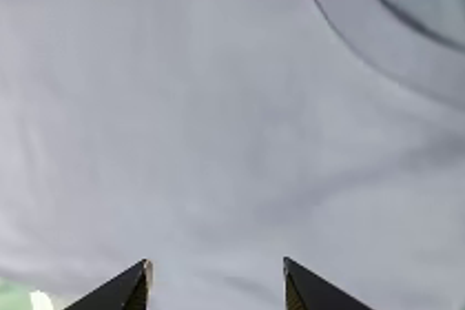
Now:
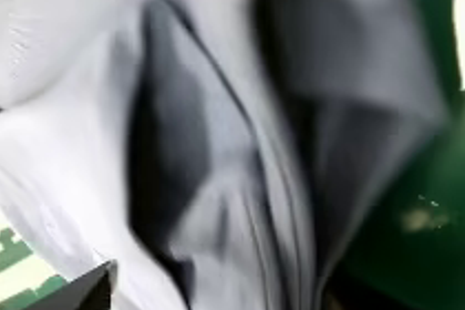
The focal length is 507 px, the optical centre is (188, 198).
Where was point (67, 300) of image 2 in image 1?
on the gripper
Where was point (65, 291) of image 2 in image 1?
on the gripper
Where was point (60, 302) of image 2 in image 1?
on the gripper
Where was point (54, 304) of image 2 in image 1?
on the gripper
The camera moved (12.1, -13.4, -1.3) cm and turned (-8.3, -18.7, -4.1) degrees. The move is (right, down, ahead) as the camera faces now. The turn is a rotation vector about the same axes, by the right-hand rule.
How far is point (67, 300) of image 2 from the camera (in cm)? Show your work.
Match in image 1: it moves with the camera, so can't triangulate
Estimated depth ~ 13.4 cm
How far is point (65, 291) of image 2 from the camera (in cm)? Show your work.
Match in image 1: it moves with the camera, so can't triangulate
Estimated depth ~ 14.1 cm
